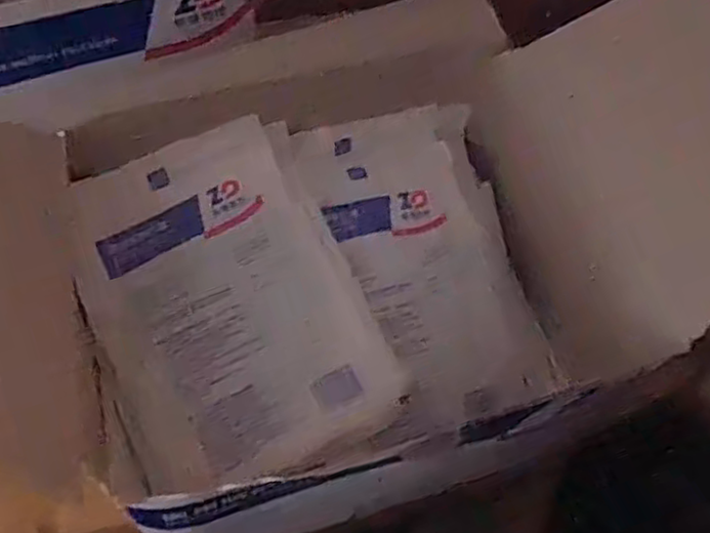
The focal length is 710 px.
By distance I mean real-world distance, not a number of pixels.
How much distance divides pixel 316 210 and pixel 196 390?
0.395ft

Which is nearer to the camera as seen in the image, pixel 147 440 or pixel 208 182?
pixel 147 440

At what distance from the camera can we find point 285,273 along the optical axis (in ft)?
1.265

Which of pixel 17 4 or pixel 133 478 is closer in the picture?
pixel 133 478

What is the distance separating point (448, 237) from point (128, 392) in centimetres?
20.4

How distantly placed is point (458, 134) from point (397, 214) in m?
0.076

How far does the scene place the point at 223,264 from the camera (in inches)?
15.21

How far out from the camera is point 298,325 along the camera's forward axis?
14.71 inches

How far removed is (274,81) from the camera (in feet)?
1.623

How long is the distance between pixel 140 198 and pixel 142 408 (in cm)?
11.5

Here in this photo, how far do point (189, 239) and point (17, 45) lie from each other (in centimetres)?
16.1

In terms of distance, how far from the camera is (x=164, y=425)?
354 mm

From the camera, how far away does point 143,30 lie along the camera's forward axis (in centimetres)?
44.0

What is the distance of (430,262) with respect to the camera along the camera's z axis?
1.368ft

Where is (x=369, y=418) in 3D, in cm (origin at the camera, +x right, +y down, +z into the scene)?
(0.7, 7.7, 35.9)

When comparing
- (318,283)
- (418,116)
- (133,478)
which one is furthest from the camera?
(418,116)

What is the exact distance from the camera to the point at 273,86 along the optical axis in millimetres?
495

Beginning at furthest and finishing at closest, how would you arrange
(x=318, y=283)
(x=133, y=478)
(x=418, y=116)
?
(x=418, y=116)
(x=318, y=283)
(x=133, y=478)

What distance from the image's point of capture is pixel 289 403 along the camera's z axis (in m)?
0.358

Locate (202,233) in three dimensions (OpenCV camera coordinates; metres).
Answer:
(-0.085, -0.019, 0.390)

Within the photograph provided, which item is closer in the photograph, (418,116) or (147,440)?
(147,440)

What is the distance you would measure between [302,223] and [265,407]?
10.5cm

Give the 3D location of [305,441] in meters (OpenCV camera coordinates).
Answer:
(-0.025, 0.087, 0.352)
